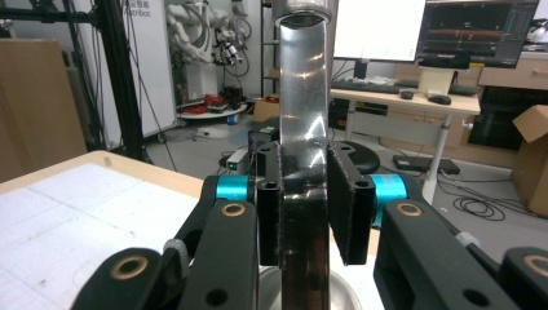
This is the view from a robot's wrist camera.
Query: What is the distance between the camera and the surface at 447,105? No need to be exact.
Result: 1.3 metres
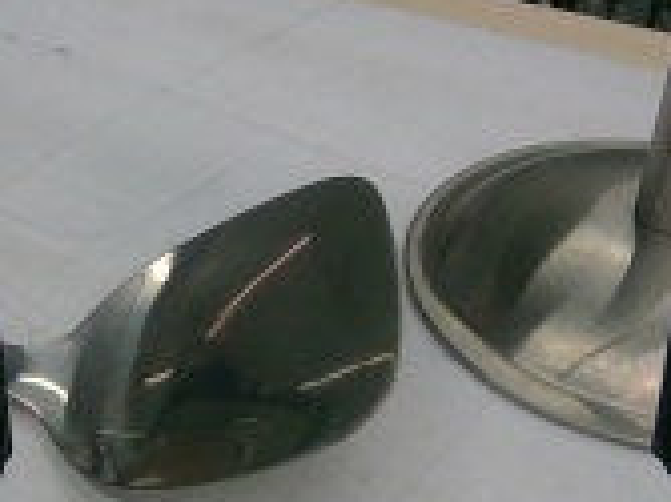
Query: What is the distance between the camera and the spoon bowl at pixel 247,339? No need to be exact.
Result: 0.2 metres
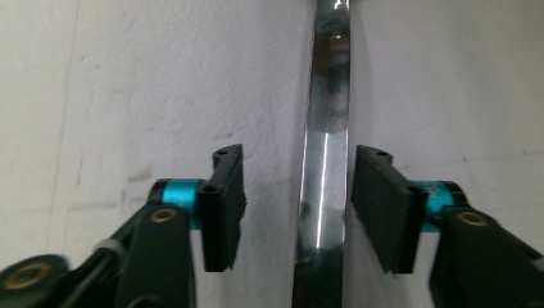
Query: What is the distance between the camera and the ladle handle at pixel 323,161? No need to be exact.
Result: 0.1 metres
